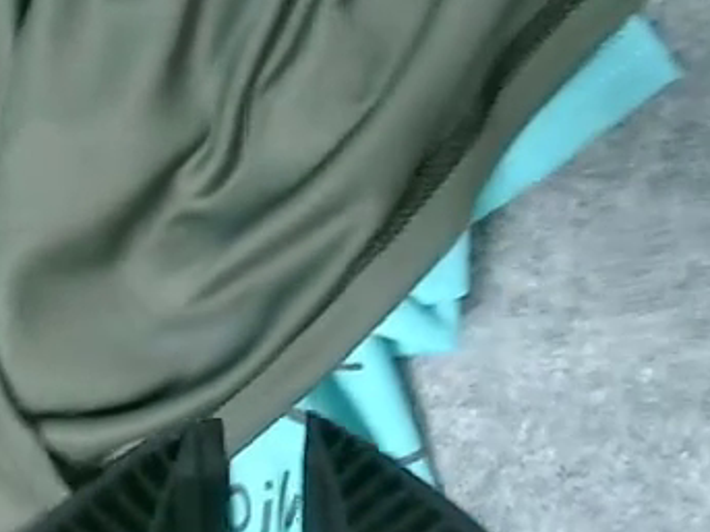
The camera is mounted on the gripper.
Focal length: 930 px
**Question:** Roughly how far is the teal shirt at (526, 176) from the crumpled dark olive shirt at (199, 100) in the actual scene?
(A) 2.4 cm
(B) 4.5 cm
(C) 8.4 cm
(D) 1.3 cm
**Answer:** C

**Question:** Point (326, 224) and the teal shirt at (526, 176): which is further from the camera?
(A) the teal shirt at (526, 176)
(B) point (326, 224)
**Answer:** A

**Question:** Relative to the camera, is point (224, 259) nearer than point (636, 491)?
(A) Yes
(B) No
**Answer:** A

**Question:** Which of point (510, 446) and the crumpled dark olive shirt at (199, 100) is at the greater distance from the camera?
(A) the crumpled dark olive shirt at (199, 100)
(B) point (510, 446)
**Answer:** B

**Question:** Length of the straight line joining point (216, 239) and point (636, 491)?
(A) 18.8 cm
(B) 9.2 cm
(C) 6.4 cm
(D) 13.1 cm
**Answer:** D

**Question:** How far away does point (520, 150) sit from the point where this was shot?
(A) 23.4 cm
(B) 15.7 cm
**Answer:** A

